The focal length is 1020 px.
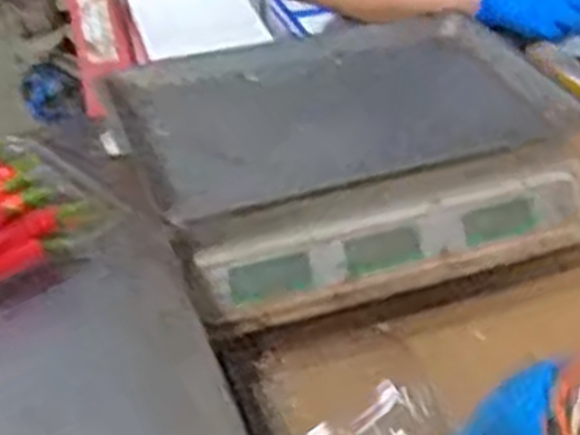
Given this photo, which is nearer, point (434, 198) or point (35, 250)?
point (35, 250)

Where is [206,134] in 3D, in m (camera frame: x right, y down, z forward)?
(-0.064, -0.064, 0.789)

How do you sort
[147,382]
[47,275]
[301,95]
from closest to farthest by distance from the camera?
[147,382], [47,275], [301,95]

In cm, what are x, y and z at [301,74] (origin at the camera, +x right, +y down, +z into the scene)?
(1.0, -12.2, 86.5)

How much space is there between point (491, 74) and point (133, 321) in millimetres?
420

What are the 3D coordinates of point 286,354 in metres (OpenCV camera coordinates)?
(-0.002, 0.094, 0.708)

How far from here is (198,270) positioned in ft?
2.22

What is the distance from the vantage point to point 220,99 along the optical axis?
0.83 metres

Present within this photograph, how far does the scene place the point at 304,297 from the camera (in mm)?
692

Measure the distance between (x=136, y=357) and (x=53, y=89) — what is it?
2.24 m

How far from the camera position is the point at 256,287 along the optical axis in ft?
2.25

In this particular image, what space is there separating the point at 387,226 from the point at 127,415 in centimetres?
29.3

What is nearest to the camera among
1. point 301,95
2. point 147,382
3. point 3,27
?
point 147,382

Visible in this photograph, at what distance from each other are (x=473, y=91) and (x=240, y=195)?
21.1cm

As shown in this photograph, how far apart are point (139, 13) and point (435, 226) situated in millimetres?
1910

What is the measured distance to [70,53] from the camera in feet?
8.54

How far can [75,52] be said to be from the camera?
101.20 inches

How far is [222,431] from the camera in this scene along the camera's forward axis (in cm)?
45.5

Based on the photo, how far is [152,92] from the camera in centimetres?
81.1

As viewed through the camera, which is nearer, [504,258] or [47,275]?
[47,275]

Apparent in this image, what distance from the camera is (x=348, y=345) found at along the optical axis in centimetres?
70.5

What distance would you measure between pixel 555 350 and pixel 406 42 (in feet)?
1.05
